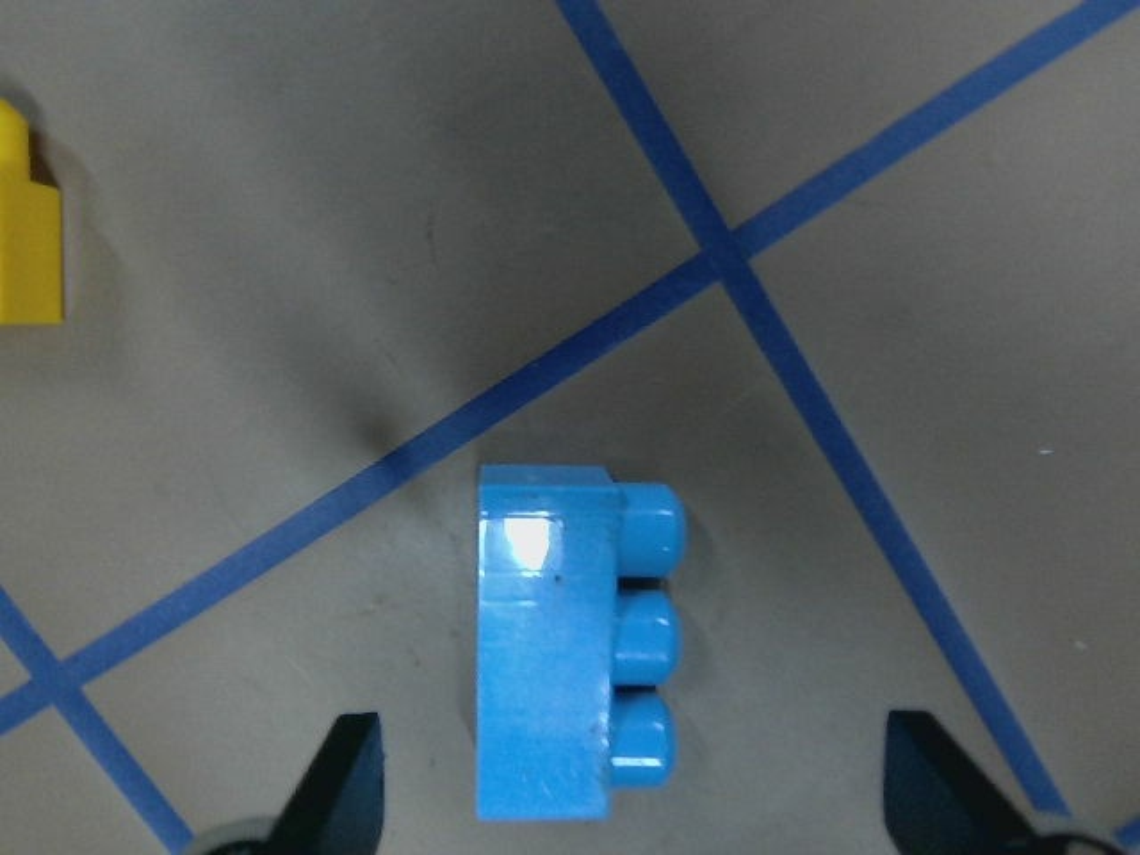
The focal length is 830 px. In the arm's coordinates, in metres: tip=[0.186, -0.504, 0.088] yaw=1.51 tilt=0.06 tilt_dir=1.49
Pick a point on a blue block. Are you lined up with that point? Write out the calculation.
Blue block: pixel (576, 651)
Going straight down, the gripper lands at: (607, 617)
Offset right in the picture ~ -0.008 m
Offset up in the picture ~ -0.010 m
Picture right, in the arm's axes = (cos(yaw), sin(yaw)) = (cos(1.51), sin(1.51)) = (0.061, 0.998)
Picture up, in the arm's axes = (-sin(yaw), cos(yaw)) = (-0.998, 0.061)
Move = offset right * picture right + offset up * picture up = -0.008 * (0.061, 0.998) + (-0.010) * (-0.998, 0.061) = (0.009, -0.009) m
Goal = tip + move = (0.186, -0.504) + (0.009, -0.009) = (0.195, -0.513) m
Distance to move = sqrt(0.009**2 + (-0.009)**2) = 0.013 m
Lined up (within 0.02 m)? 0.013 < 0.02, so yes
